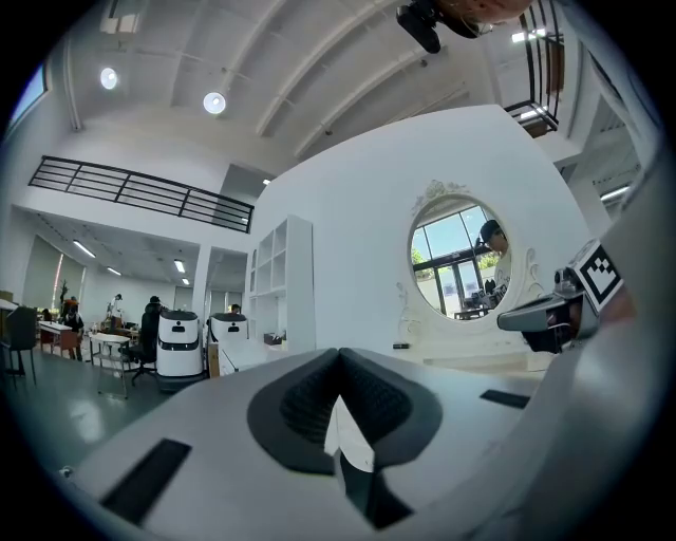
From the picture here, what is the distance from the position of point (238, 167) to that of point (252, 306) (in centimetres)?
433.9

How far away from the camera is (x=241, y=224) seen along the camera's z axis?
3320 mm

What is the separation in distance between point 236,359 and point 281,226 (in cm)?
112.6

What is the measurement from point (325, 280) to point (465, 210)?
38.69 inches

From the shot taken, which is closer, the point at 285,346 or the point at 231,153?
the point at 285,346

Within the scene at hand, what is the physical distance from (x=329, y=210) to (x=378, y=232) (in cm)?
58.1

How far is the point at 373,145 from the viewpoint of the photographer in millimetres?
1058

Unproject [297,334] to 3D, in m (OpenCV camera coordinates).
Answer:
(-0.278, 0.487, 1.106)

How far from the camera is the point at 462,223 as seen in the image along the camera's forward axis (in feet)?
2.002

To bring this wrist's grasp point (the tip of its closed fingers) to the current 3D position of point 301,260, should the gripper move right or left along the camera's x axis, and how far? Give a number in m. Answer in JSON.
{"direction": "left", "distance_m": 0.286}

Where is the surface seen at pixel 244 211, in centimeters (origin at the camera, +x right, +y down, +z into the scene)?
(-218.2, -136.4, 342.4)

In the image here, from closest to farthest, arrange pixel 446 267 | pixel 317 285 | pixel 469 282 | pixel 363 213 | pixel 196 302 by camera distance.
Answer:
pixel 469 282
pixel 446 267
pixel 363 213
pixel 317 285
pixel 196 302

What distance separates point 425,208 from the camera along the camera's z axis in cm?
71.1

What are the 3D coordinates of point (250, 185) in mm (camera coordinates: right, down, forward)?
(-2438, -2405, 3999)

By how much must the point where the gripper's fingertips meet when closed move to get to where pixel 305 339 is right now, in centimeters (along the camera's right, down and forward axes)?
(-23.2, 49.3, 103.7)

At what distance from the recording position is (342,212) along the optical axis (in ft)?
3.894

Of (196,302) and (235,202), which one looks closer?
(196,302)

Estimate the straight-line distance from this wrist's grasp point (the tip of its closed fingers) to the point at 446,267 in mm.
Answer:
733

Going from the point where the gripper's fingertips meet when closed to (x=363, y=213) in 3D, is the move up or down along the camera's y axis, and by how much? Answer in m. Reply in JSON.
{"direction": "up", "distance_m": 0.420}

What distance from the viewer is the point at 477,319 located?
1.588ft

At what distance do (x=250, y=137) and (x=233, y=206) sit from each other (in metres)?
2.503

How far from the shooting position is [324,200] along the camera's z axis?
139.6 cm

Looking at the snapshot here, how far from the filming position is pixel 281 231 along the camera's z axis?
1.408m

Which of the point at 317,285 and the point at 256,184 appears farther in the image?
the point at 256,184

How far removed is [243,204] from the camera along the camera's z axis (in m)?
3.427

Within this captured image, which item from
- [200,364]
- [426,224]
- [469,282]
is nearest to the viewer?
[469,282]

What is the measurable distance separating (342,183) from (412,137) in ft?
2.096
